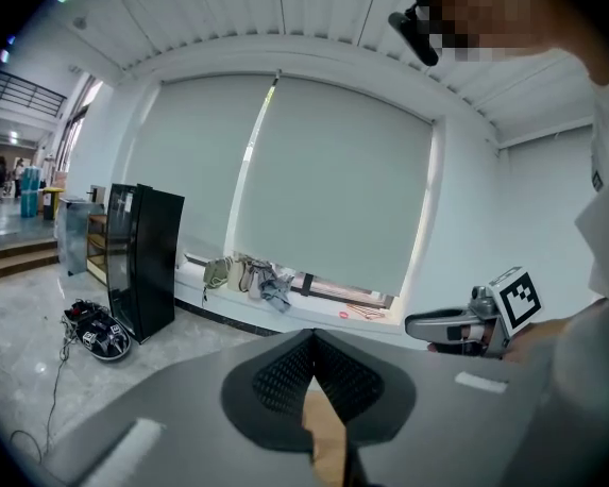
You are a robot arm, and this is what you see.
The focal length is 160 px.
[request] From this vantage point, how far off is the spot at pixel 237,228, in feet?
[reply] 4.8 ft or so.
[request] What's the camera depth reading for the spot at pixel 362,132, in feet?
[reply] 4.3 ft from the camera.
[request] What's the z-distance of the spot at pixel 342,187 from the camera, in feet?
[reply] I'd estimate 4.5 ft.
[request] Estimate the true distance between the spot at pixel 237,228 and the spot at pixel 342,187. Give it in feet.
[reply] 3.4 ft or so.
[request] What distance is the spot at pixel 406,301 from the camera at, in feet?
[reply] Roughly 4.3 ft.
[request] Does the spot at pixel 240,221 sit beyond the 10 ft mark from the camera?
[reply] No
[request] Roughly how far is the spot at pixel 207,314 from the spot at pixel 406,301 in the actual scene, in feet?
[reply] Approximately 6.2 ft.
